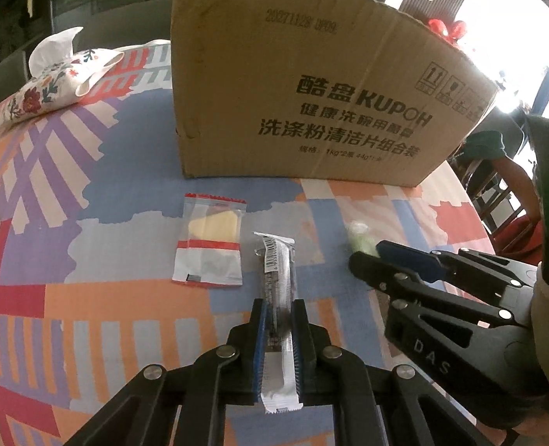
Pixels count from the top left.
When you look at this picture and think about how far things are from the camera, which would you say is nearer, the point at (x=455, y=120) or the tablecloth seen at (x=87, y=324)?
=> tablecloth seen at (x=87, y=324)
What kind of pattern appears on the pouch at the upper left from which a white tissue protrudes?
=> The pouch bears a floral pattern.
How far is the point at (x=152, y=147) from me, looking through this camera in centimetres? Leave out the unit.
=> 18.5
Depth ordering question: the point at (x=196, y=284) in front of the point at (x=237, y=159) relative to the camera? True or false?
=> True
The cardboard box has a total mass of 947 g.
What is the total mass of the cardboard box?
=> The total mass of the cardboard box is 947 g.
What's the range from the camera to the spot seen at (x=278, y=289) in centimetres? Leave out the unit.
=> 12.5
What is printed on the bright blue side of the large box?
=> The box is brown, not blue.
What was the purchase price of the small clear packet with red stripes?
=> The price of the packet cannot be determined from the photo.
